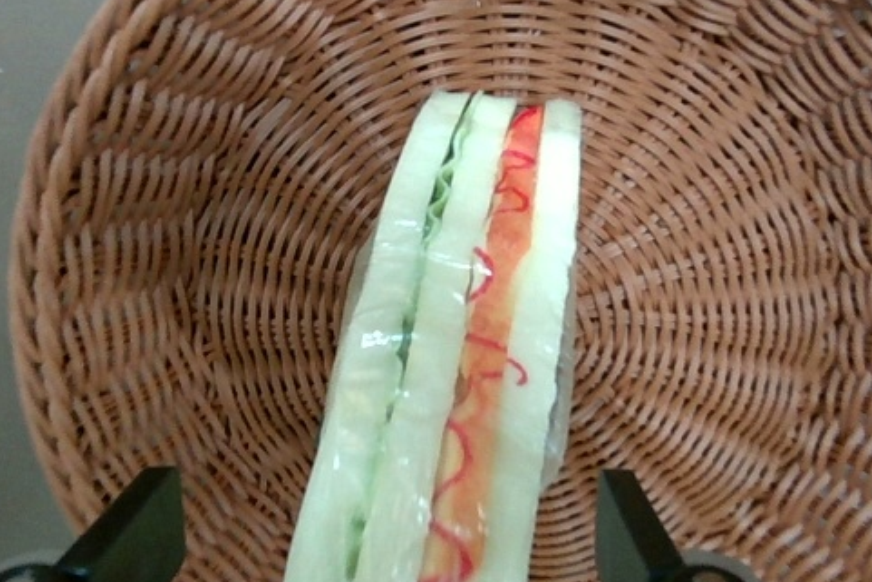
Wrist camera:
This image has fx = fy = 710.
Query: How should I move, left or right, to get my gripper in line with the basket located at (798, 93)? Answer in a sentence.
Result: That's right.
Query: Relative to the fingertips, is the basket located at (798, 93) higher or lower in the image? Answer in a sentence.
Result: In the image, the basket located at (798, 93) appears higher than the fingertips.
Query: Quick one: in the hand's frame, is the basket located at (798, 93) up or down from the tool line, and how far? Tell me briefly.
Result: Looks like 9.3 centimetres up.
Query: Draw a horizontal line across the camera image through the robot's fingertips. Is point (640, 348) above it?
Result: Yes.
